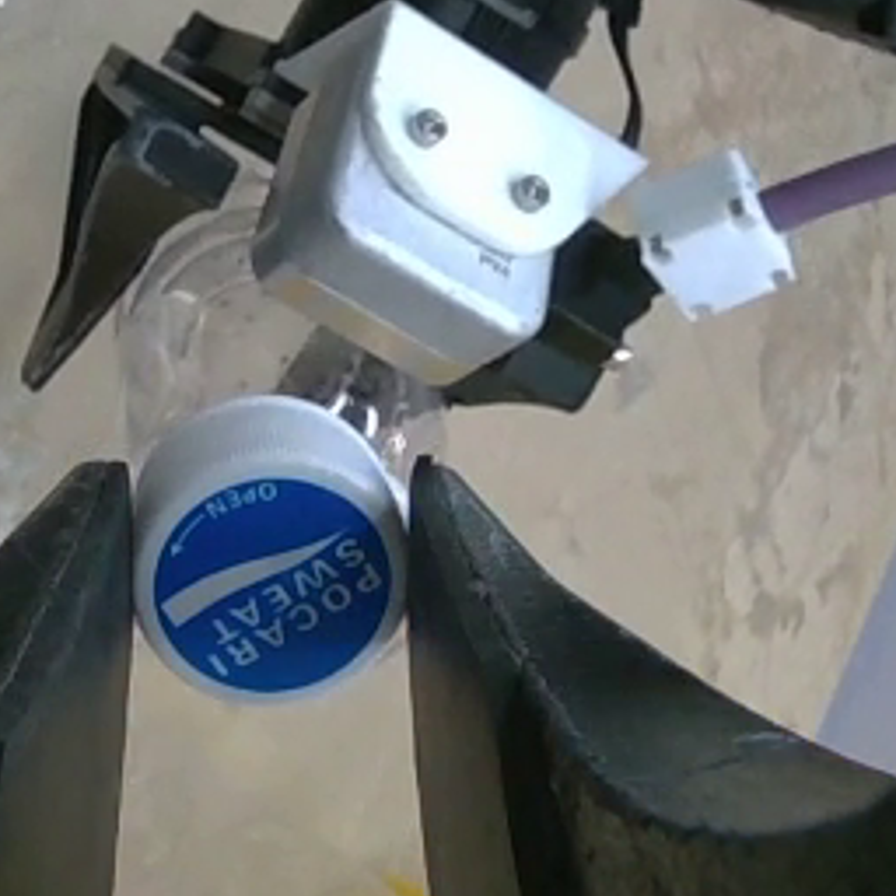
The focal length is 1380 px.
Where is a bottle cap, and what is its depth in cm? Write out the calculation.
Pixel: (264, 589)
Endpoints: (269, 393), (269, 698)
Apparent size = 698 - 393 = 305 px
Actual size ≈ 3.1 cm
Distance = focal length · actual size / apparent size = 1380 · 3.1 / 305 = 14.0 cm
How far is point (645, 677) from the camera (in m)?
0.088
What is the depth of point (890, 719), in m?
0.748
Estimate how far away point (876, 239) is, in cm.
76.0
